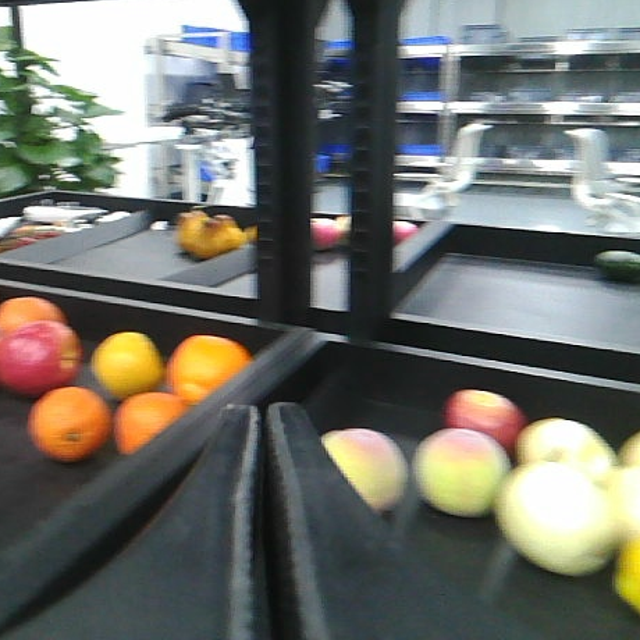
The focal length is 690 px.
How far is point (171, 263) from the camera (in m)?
1.49
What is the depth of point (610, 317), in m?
1.12
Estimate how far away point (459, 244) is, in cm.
153.9
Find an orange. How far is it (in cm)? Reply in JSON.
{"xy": [71, 420], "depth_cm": 67.9}
